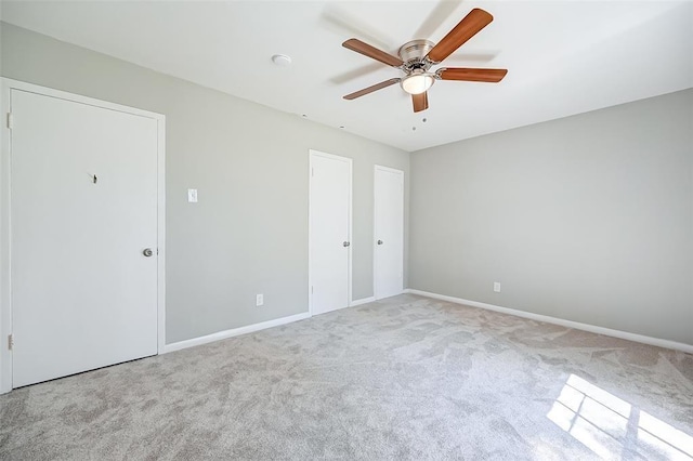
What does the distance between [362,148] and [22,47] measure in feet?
11.2

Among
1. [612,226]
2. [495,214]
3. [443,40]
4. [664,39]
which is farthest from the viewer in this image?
[495,214]

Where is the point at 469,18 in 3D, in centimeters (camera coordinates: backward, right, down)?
(-151, 64, -111)

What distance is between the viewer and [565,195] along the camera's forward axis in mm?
3469

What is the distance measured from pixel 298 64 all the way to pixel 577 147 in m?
3.28

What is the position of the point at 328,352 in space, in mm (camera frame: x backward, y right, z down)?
(-2662, -165, 1124)

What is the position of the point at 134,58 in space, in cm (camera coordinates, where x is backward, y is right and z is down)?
(-236, -173, -141)

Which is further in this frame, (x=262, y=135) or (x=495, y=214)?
(x=495, y=214)

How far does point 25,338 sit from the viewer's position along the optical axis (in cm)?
204

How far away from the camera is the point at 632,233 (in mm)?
3041

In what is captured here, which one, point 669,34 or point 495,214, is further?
point 495,214

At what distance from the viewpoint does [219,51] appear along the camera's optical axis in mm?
2244

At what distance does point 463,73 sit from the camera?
2066 mm

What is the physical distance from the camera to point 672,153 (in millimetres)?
2824

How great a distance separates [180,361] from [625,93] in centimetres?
487

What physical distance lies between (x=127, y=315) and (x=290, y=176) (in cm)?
209

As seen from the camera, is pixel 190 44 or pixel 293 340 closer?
pixel 190 44

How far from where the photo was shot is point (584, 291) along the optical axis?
11.0 feet

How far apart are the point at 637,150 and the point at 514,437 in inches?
127

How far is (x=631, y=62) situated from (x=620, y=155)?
3.77 feet

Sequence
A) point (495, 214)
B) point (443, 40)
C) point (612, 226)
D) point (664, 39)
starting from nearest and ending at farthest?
1. point (443, 40)
2. point (664, 39)
3. point (612, 226)
4. point (495, 214)

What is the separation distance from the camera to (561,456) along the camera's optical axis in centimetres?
147

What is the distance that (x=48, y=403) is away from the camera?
186 centimetres
